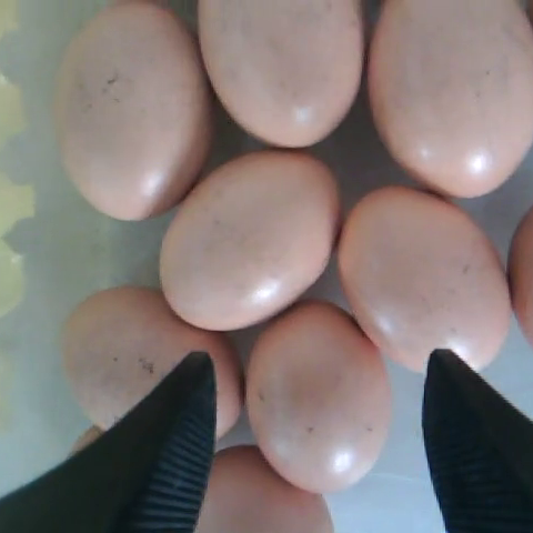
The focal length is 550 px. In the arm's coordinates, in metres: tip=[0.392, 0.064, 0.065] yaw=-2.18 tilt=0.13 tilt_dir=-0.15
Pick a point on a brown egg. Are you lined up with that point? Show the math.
Brown egg: pixel (319, 400)
Spot straight below the gripper: (326, 332)
Offset right in the image ~ -0.002 m
Offset up in the image ~ -0.017 m
Image right, in the arm's axes = (cos(yaw), sin(yaw)) = (cos(-2.18), sin(-2.18)) = (-0.572, -0.820)
Image up, in the arm's axes = (-sin(yaw), cos(yaw)) = (0.820, -0.572)
Move = offset right * image right + offset up * image up = -0.002 * (-0.572, -0.820) + (-0.017) * (0.820, -0.572) = (-0.013, 0.011) m
Target = tip + move = (0.392, 0.064) + (-0.013, 0.011) = (0.379, 0.075) m
Distance to move = sqrt((-0.013)**2 + 0.011**2) = 0.017 m
Lined up (within 0.02 m)? 0.017 < 0.02, so yes
